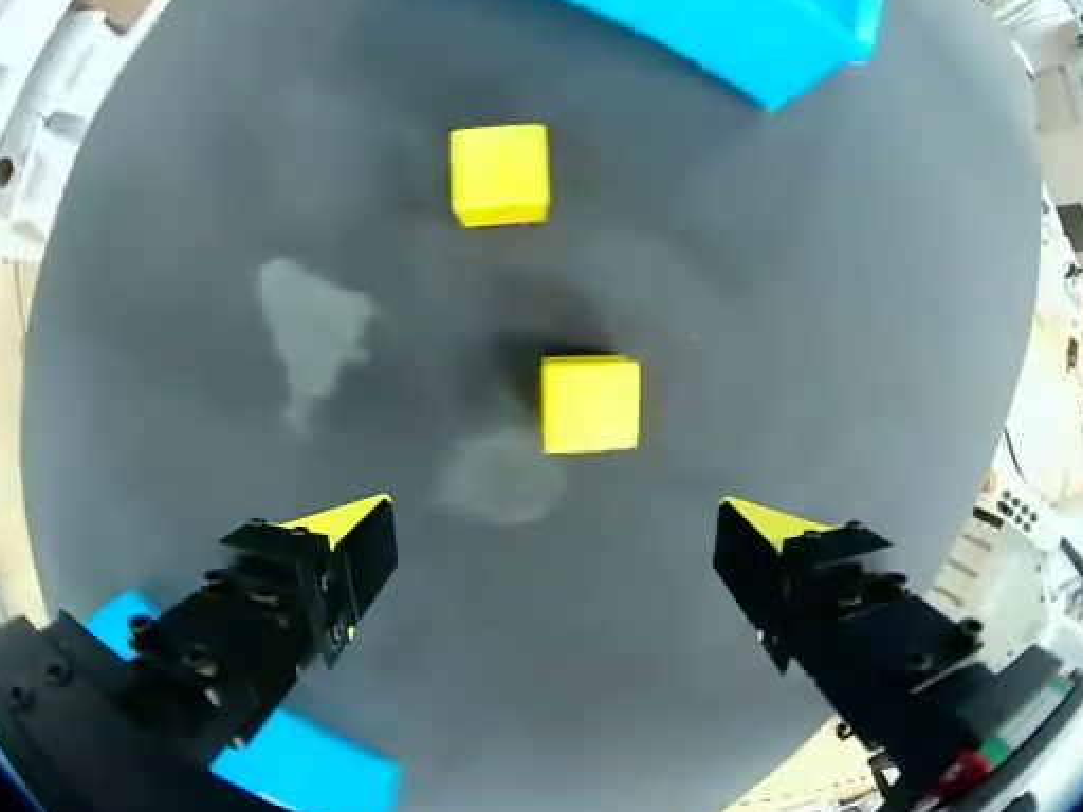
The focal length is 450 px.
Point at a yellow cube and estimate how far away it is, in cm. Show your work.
Location: (591, 394)
Endpoints: (542, 403), (639, 403)
Apparent size = 639 - 542 = 97 px
Actual size ≈ 3.3 cm
Depth = focal length × actual size / apparent size = 450 × 3.3 / 97 = 15.3 cm
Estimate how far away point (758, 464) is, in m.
0.18
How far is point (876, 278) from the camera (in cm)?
18.7
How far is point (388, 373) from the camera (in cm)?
17.1
